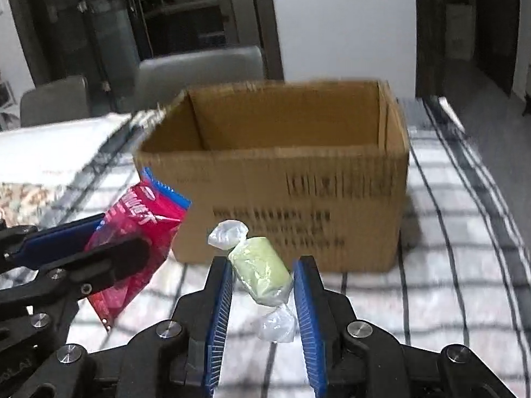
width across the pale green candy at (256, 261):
1.7 centimeters
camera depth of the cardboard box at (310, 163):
24.6 centimeters
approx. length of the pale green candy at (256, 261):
2.8 centimeters
